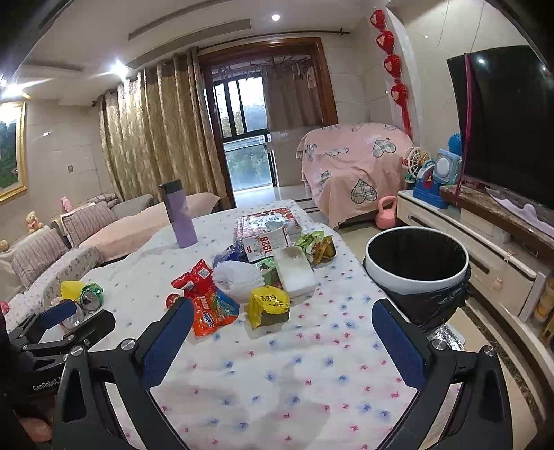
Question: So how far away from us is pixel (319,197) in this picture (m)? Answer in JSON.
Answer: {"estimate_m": 1.618}

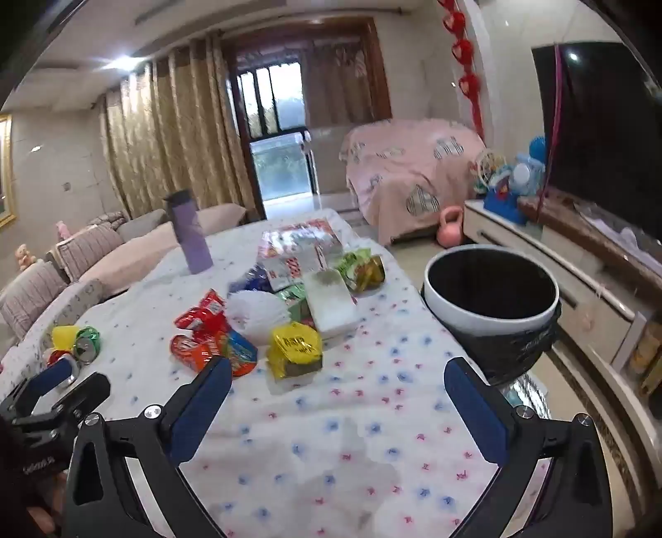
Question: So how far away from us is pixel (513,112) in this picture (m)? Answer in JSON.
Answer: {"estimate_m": 0.918}

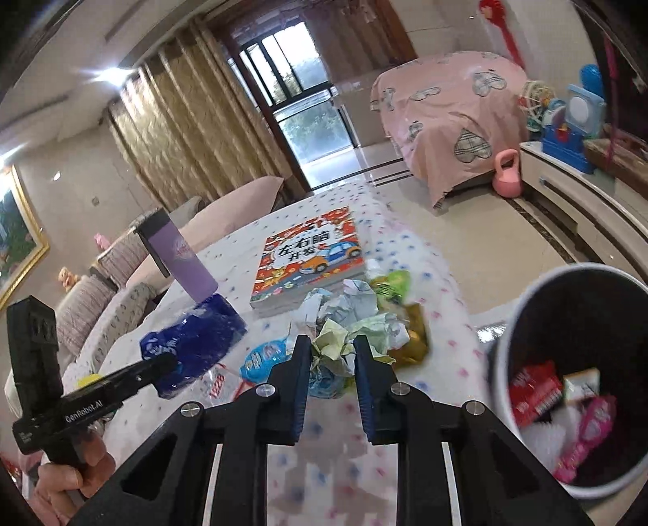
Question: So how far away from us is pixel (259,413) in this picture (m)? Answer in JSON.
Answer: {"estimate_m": 0.063}

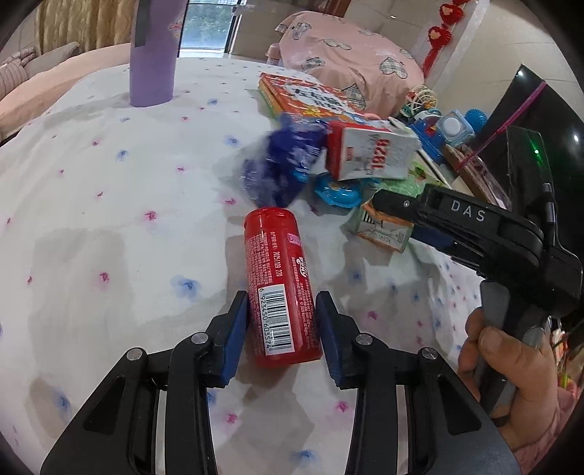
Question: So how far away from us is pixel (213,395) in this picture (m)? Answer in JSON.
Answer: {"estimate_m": 0.091}

